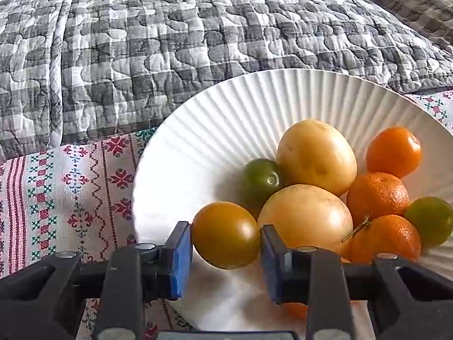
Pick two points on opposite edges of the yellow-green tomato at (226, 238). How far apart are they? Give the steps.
Actual size ~ 2.8 cm
Edge pixels: (226, 201), (226, 269)
Size in the image = 269 - 201 = 68 px
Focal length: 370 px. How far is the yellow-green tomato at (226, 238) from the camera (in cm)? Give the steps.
Distance from the camera = focal length * actual size / size in the image = 370 * 2.8 / 68 = 15.2 cm
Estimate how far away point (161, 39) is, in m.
0.273
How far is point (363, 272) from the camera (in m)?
0.094
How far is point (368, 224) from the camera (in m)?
0.168
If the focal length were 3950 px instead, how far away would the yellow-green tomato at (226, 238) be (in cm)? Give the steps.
Distance from the camera = focal length * actual size / size in the image = 3950 * 2.8 / 68 = 162.6 cm
